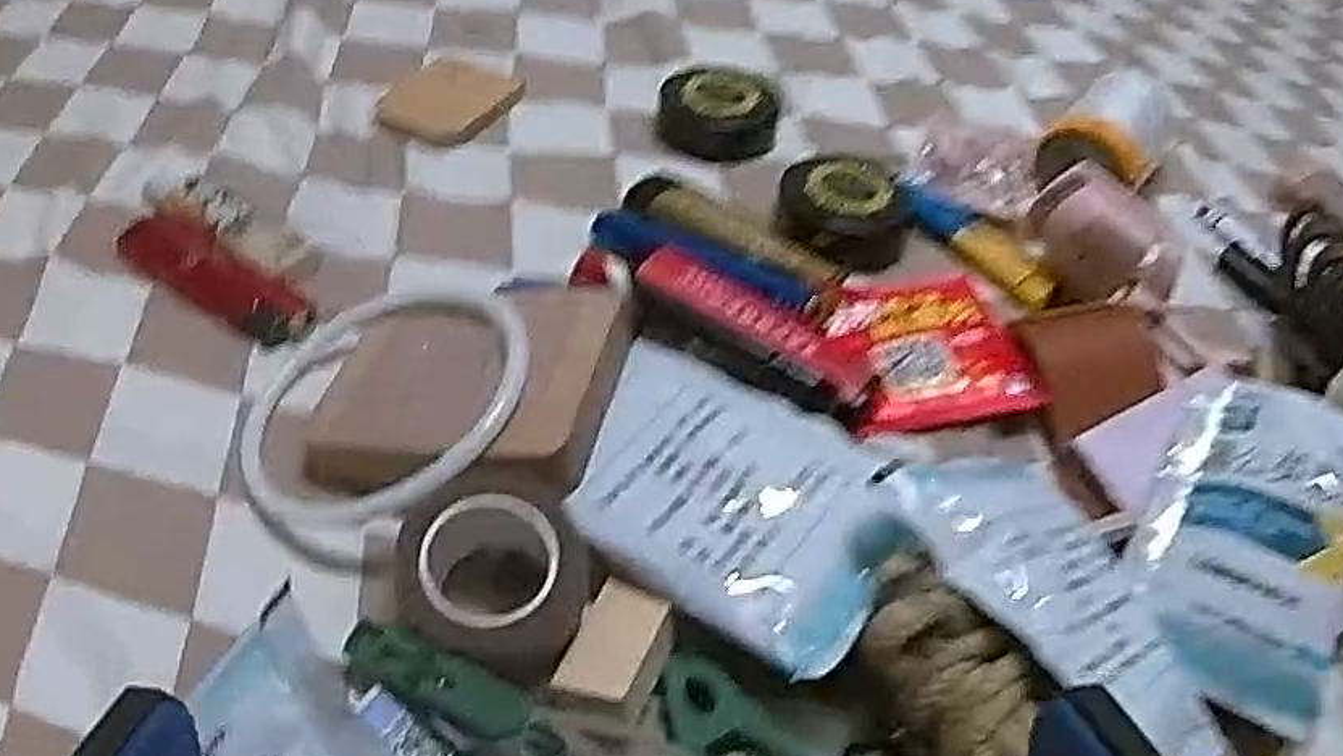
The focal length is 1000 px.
Which border of the frame, left or right, lies nearest the red packet at x=951, y=365?

right

Which of the tape roll at x=494, y=562 or the red packet at x=951, y=365 sits with a smaller gap to the image's lower border?

the tape roll

If the image is turned a quarter turn clockwise, does the tape roll at x=494, y=562 end up higher or lower than the red packet at x=951, y=365?

higher

If a loop walks image rows from top to bottom, which of the tape roll at x=494, y=562 or the red packet at x=951, y=365 does it hit last?

the tape roll

